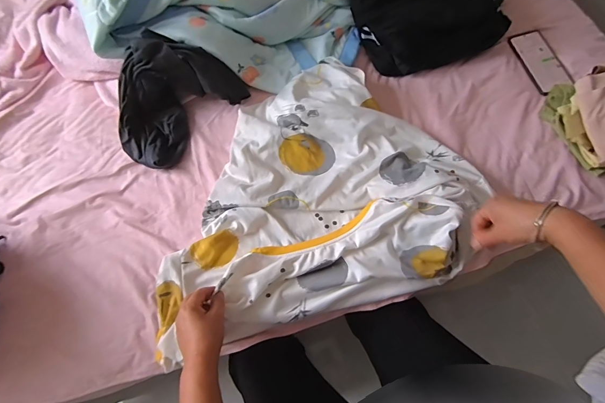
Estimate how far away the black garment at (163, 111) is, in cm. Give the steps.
Edge pixels: (126, 154), (223, 62)
True size across the line of sight: about 25.7 cm
Size in the image = sqrt((223 - 126)^2 + (154 - 62)^2) = 134 px
Focal length: about 340 px
Distance from the camera = focal length * true size / size in the image = 340 * 25.7 / 134 = 65.2 cm
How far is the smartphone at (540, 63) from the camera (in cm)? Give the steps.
Edge pixels: (514, 34), (551, 90)
True size across the line of sight: about 14.8 cm
Size in the image = sqrt((551 - 514)^2 + (90 - 34)^2) = 67 px
Distance from the camera = focal length * true size / size in the image = 340 * 14.8 / 67 = 75.1 cm
